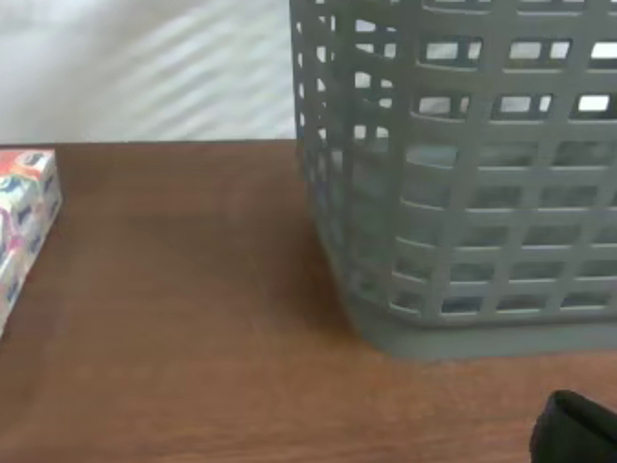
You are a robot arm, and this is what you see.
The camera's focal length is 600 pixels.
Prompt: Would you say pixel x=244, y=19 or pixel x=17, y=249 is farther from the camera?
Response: pixel x=244, y=19

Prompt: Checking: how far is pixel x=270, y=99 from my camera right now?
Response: ~60.7 cm

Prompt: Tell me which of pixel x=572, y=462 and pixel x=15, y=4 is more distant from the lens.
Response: pixel x=15, y=4

